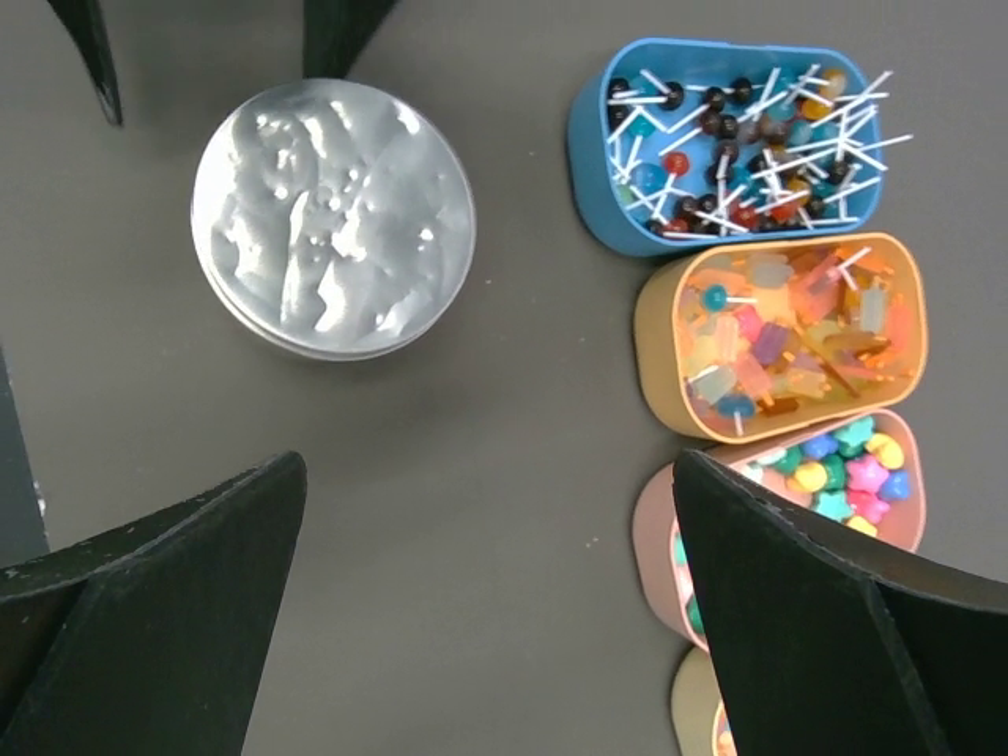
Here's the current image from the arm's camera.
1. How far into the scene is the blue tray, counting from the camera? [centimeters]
about 35.8 cm
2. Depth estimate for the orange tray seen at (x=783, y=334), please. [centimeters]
about 36.6 cm
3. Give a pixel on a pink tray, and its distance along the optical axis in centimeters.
(x=655, y=544), 32.0 cm
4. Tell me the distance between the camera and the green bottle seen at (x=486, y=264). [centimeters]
not in the image
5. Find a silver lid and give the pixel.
(x=333, y=216)
